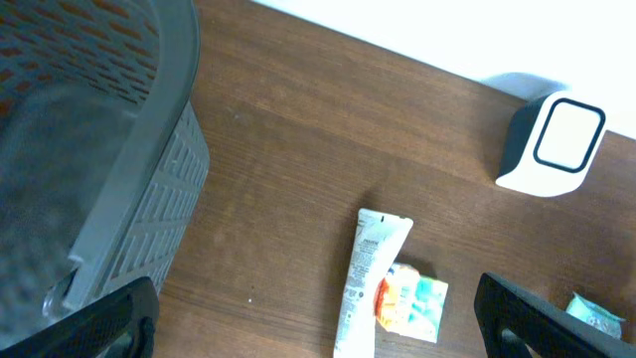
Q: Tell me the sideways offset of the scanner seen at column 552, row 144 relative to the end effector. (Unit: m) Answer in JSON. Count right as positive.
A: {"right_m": 0.29}
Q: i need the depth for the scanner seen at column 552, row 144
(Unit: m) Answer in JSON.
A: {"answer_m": 0.40}
